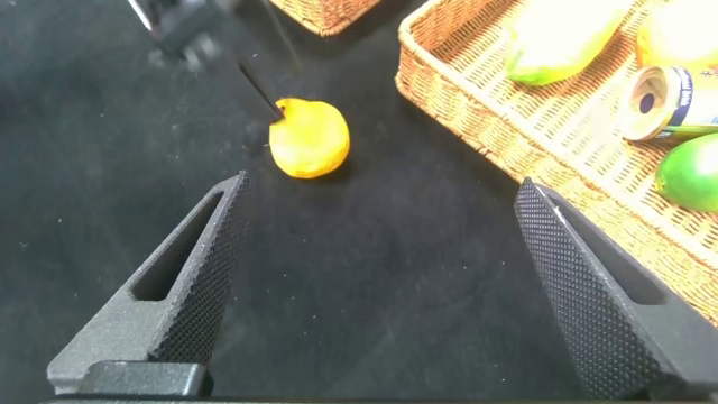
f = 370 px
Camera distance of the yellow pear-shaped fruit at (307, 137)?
12.6 in.
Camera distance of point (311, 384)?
11.2 in.
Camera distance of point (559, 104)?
14.5 in.
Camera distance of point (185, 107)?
15.7 in.
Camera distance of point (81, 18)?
18.1 in.
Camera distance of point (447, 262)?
12.6 in.
